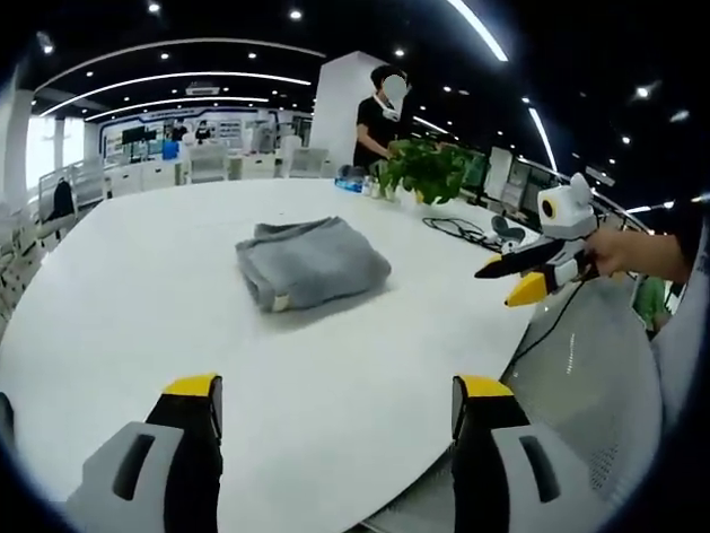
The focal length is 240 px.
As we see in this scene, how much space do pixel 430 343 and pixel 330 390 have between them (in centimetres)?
13.9

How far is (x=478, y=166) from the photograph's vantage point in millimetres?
1766

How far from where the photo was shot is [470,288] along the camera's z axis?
0.417 meters

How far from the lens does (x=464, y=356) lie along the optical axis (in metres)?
0.257

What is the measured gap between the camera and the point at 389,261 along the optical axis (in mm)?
457

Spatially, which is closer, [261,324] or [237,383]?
[237,383]

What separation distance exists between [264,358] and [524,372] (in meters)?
0.314

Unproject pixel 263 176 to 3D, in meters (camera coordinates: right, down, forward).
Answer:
(-1.115, -1.105, 2.637)

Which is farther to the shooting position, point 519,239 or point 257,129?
point 257,129

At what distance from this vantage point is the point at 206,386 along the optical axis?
0.079 m

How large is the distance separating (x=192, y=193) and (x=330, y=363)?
0.829 metres

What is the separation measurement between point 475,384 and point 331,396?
13.6 centimetres

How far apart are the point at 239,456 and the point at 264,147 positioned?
393.3cm

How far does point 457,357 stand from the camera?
0.254m

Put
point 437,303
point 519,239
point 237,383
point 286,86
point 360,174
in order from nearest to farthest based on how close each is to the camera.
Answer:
point 237,383 → point 437,303 → point 519,239 → point 360,174 → point 286,86

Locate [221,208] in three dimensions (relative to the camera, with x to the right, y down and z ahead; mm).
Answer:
(-372, -164, 582)

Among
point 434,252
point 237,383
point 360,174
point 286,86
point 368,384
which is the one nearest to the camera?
point 237,383

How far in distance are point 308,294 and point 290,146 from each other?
11.280ft

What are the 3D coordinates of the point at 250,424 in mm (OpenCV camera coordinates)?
(-82, 124, 145)

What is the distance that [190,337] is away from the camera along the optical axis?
0.662 feet

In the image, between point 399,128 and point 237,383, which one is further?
point 399,128

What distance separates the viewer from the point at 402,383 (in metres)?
0.212

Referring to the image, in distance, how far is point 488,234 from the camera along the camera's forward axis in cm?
72.9
